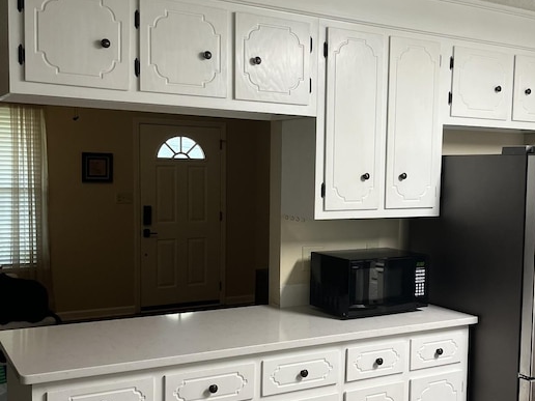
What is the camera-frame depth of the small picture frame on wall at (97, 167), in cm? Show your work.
Opposite edges: (81, 168), (113, 168)
True span across the view ≈ 30.8 cm
Span in the image = 113 − 81 = 32 px
Focal length ≈ 680 px
Distance = focal length × true span / span in the image = 680 × 30.8 / 32 = 654.5 cm
